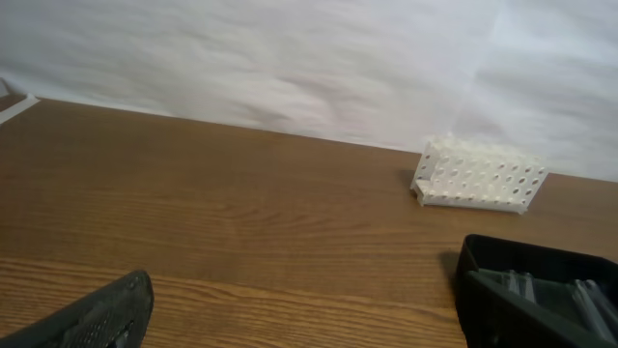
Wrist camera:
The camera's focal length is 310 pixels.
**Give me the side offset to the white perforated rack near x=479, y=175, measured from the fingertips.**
right by 23.8 centimeters

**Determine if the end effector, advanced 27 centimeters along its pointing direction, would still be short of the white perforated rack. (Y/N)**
Y

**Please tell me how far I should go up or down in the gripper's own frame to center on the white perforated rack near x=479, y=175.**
down by 13.2 centimeters

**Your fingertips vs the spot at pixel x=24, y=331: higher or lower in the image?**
higher

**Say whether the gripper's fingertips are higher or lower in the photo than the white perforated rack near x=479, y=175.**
lower

